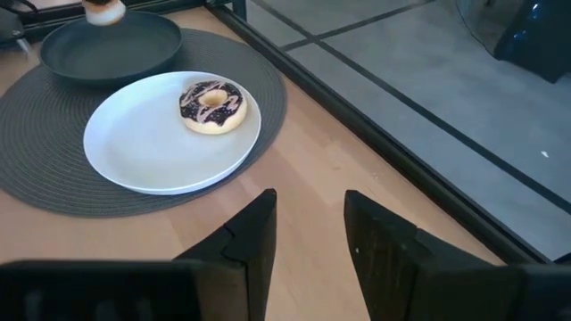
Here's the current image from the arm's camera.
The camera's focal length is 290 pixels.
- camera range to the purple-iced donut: 346 mm.
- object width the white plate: 193 mm.
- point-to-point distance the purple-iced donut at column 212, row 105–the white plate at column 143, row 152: 95 mm.
